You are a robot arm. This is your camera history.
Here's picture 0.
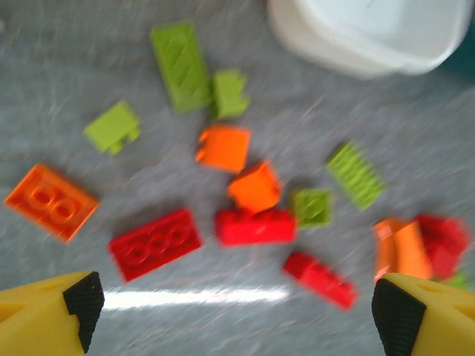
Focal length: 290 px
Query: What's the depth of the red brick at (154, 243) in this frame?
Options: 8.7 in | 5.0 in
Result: 8.7 in
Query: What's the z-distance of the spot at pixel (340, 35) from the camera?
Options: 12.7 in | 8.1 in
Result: 8.1 in
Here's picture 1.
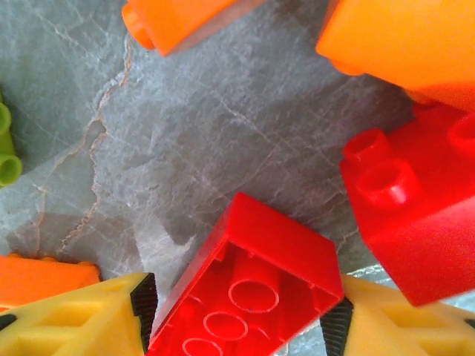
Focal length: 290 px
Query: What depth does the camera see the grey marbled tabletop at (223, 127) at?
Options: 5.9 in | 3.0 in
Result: 3.0 in
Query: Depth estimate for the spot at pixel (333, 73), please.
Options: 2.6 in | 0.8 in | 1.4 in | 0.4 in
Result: 2.6 in
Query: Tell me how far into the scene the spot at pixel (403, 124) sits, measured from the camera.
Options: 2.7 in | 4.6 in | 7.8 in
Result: 2.7 in
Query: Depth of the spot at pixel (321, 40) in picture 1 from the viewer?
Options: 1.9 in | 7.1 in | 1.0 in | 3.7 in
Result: 1.9 in
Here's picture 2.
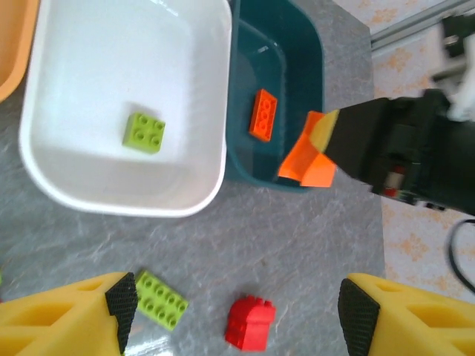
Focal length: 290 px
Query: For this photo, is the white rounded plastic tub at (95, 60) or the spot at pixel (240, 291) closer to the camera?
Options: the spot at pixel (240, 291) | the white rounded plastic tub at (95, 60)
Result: the white rounded plastic tub at (95, 60)
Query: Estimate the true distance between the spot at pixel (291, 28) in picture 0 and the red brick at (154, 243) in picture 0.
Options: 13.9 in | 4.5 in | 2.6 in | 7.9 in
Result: 7.9 in
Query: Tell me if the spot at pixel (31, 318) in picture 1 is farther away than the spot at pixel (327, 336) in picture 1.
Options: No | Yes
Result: No
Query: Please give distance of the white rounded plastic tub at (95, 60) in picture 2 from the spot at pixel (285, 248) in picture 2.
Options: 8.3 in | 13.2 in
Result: 13.2 in
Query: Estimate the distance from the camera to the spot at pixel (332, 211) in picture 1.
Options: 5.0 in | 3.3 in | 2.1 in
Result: 3.3 in
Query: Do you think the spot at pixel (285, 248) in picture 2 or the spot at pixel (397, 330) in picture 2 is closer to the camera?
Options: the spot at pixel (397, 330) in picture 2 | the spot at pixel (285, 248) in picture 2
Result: the spot at pixel (397, 330) in picture 2
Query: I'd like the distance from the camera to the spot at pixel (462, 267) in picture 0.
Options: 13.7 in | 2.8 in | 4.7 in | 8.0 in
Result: 13.7 in
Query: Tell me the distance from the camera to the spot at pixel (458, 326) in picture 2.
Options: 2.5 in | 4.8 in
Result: 2.5 in
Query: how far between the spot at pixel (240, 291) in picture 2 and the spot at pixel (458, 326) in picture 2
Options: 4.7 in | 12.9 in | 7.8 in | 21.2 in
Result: 12.9 in
